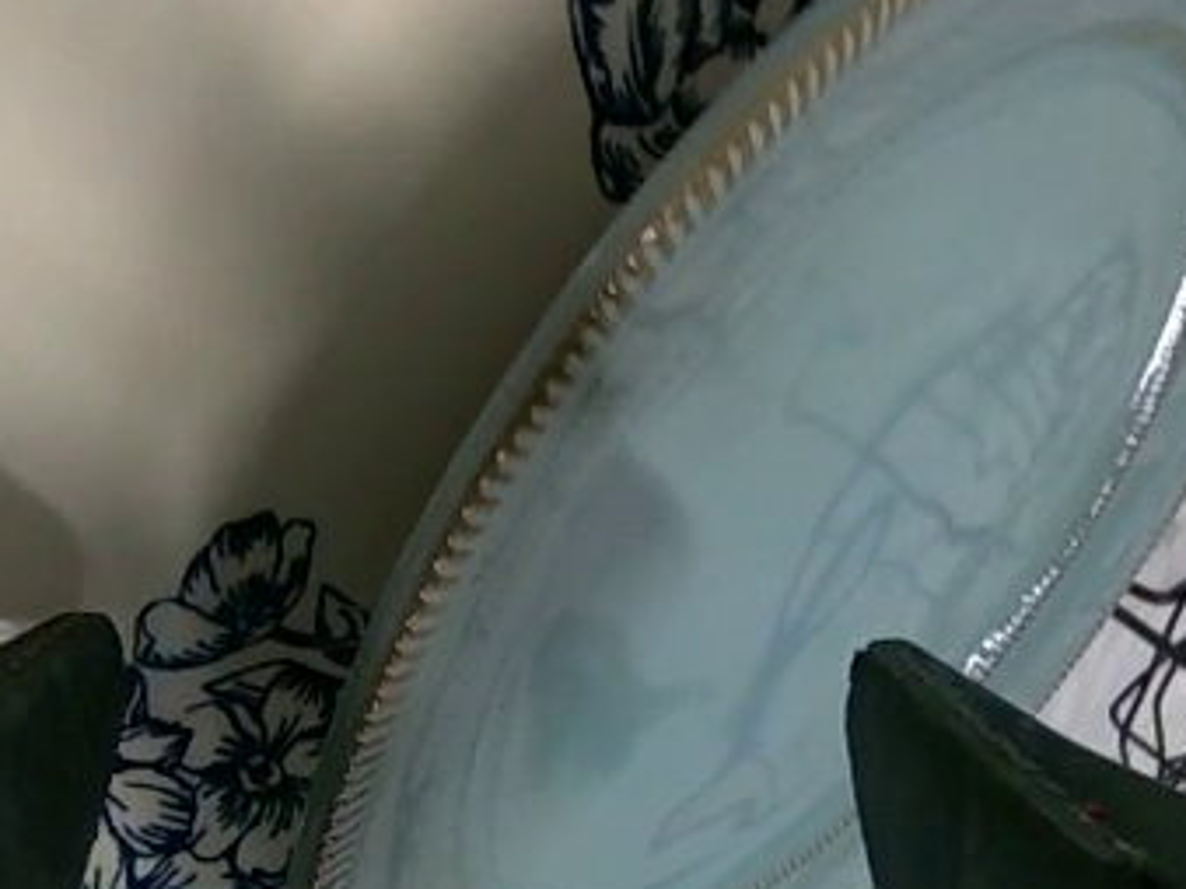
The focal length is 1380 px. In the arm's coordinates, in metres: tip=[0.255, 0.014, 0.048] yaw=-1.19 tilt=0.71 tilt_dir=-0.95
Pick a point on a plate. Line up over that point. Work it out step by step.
Plate: pixel (900, 358)
Where the gripper would land: (476, 656)
Error right in the image ≈ 0.081 m
Error up in the image ≈ -0.001 m
Image right, in the arm's axes = (cos(yaw), sin(yaw)) = (cos(-1.19), sin(-1.19)) = (0.372, -0.928)
Image up, in the arm's axes = (-sin(yaw), cos(yaw)) = (0.928, 0.372)
Move = error right · image right + error up · image up = 0.081 · (0.372, -0.928) + (-0.001) · (0.928, 0.372) = (0.029, -0.076) m
Goal = tip + move = (0.255, 0.014) + (0.029, -0.076) = (0.284, -0.062) m
Distance to move = √(0.029² + (-0.076)²) = 0.081 m
Lined up to begin with (within 0.02 m)? 0.081 ≥ 0.02, so no
